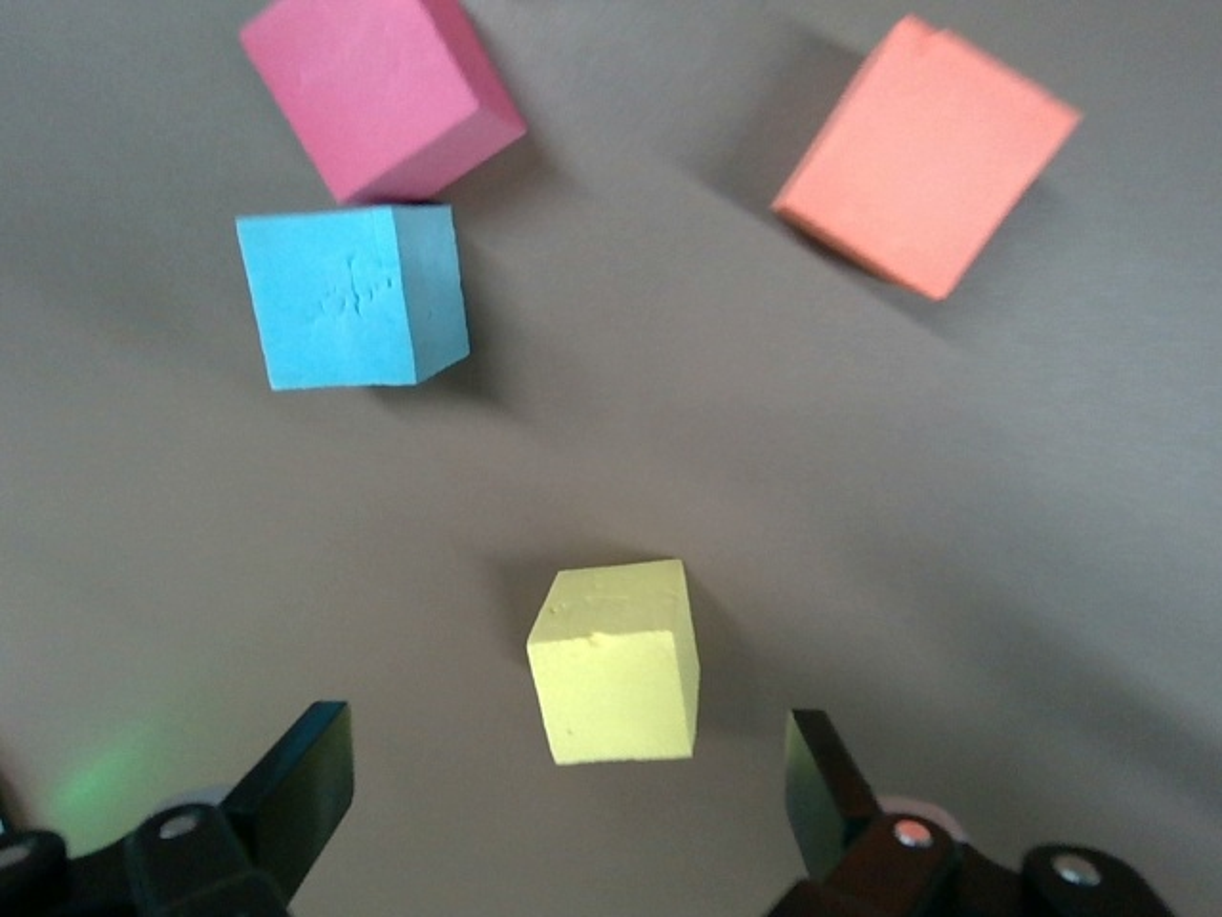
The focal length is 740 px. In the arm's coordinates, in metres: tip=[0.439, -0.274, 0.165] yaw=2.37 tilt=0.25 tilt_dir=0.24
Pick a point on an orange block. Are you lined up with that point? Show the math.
Orange block: pixel (940, 134)
Where the gripper would land: (645, 490)
Offset right in the picture ≈ 0.097 m
Offset up in the picture ≈ 0.137 m
Picture right, in the arm's axes = (cos(yaw), sin(yaw)) = (cos(2.37), sin(2.37)) = (-0.717, 0.697)
Picture up, in the arm's axes = (-sin(yaw), cos(yaw)) = (-0.697, -0.717)
Move = offset right * picture right + offset up * picture up = 0.097 * (-0.717, 0.697) + 0.137 * (-0.697, -0.717) = (-0.165, -0.031) m
New position = tip + move = (0.439, -0.274) + (-0.165, -0.031) = (0.274, -0.305) m
Length of the move = sqrt((-0.165)^2 + (-0.031)^2) = 0.168 m
Lined up (within 0.02 m)? 0.168 >= 0.02, so no
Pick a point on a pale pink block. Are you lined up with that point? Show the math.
Pale pink block: pixel (392, 96)
Where the gripper would land: (645, 490)
Offset right in the picture ≈ -0.075 m
Offset up in the picture ≈ 0.154 m
Picture right, in the arm's axes = (cos(yaw), sin(yaw)) = (cos(2.37), sin(2.37)) = (-0.717, 0.697)
Picture up, in the arm's axes = (-sin(yaw), cos(yaw)) = (-0.697, -0.717)
Move = offset right * picture right + offset up * picture up = -0.075 * (-0.717, 0.697) + 0.154 * (-0.697, -0.717) = (-0.054, -0.163) m
New position = tip + move = (0.439, -0.274) + (-0.054, -0.163) = (0.385, -0.437) m
Length of the move = sqrt((-0.054)^2 + (-0.163)^2) = 0.172 m
Lined up (within 0.02 m)? 0.172 >= 0.02, so no
